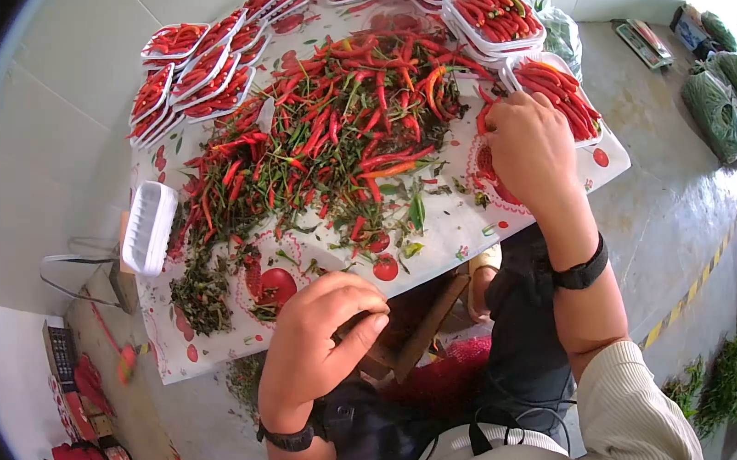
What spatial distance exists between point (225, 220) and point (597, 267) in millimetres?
414

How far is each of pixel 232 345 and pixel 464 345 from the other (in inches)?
17.58

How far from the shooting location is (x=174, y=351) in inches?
12.18

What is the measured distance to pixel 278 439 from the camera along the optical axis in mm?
210

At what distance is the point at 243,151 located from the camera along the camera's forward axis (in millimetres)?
316

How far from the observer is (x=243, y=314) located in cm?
29.9

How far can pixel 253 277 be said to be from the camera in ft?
1.008

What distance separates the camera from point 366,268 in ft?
0.928

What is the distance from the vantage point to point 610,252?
649 millimetres

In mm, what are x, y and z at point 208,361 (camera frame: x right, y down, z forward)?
(-213, 170, 297)

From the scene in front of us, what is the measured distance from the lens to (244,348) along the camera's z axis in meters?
0.292

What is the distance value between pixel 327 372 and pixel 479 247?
18.6 cm

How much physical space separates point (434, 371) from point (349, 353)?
1.198 feet

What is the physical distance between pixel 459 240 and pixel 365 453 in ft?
1.172

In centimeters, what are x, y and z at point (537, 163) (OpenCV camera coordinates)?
(13.3, -5.4, 18.9)

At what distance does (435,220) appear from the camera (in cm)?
28.1

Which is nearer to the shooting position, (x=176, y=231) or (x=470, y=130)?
(x=470, y=130)

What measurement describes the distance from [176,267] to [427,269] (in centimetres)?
34.5

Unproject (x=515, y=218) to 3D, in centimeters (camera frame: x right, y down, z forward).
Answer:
(15.2, -1.2, 26.4)
